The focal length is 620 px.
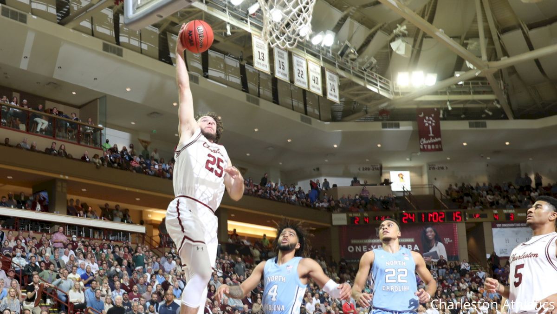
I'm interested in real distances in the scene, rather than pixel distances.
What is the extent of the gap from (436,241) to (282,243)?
25.8 metres

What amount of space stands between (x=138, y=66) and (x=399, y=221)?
15635mm

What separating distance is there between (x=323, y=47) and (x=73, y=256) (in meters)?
14.3

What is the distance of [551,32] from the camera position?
1096 inches

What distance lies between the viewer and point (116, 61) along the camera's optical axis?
22.5 meters

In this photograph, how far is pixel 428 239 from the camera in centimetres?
3128

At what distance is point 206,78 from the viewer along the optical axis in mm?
25734

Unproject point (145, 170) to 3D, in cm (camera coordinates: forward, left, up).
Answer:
(2559, 550, -56)

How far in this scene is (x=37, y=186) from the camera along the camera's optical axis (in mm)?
23188

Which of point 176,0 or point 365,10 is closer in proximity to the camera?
point 176,0

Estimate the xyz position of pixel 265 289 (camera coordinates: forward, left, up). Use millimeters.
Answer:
(6711, 138, -1429)

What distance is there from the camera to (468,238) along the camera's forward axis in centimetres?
3462

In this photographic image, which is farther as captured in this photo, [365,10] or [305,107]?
[305,107]

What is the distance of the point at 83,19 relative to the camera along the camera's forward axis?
20.7m

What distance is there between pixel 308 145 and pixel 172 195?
9854 mm

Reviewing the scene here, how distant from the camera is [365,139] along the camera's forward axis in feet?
110

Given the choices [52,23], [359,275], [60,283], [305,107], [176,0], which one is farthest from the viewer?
[305,107]

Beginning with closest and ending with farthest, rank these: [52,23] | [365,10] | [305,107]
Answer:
1. [52,23]
2. [365,10]
3. [305,107]

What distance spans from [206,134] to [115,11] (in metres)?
18.7

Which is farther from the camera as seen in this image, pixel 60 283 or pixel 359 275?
pixel 60 283

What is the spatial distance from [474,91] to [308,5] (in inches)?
840

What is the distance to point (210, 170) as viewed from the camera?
5676 mm

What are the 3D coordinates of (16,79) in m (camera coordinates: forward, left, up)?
(23.33, 9.87, 2.90)
